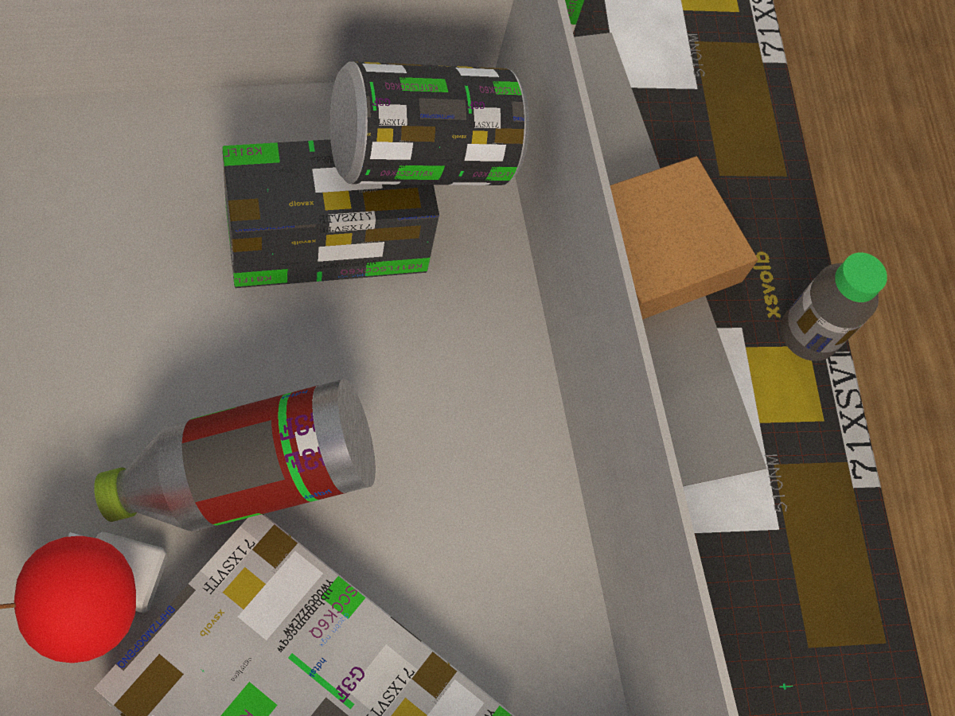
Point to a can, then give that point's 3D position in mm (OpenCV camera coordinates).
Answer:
(427, 124), at (-30, -140, 757)

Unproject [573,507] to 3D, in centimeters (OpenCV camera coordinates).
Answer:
(6.2, 9.7, 81.9)

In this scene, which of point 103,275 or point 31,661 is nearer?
point 31,661

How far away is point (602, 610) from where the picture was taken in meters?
0.794

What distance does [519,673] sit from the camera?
77.0cm

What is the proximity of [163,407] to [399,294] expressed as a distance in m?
0.175

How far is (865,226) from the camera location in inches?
73.33

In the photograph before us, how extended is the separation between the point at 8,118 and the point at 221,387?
249 mm

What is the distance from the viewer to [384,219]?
80.0 cm

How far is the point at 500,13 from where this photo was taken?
0.886 metres

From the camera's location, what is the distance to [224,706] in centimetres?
70.3

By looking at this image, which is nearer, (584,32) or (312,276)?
(312,276)

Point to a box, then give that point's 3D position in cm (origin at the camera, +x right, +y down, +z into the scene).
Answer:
(319,218), at (-9.9, -8.7, 79.2)

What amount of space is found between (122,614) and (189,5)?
394mm

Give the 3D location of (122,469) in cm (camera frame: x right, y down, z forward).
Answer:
(-21.0, 6.6, 75.0)

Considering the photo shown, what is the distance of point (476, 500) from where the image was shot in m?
0.811

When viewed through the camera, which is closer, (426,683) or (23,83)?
(426,683)

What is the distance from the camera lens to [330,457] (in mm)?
699

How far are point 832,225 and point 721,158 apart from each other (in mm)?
960
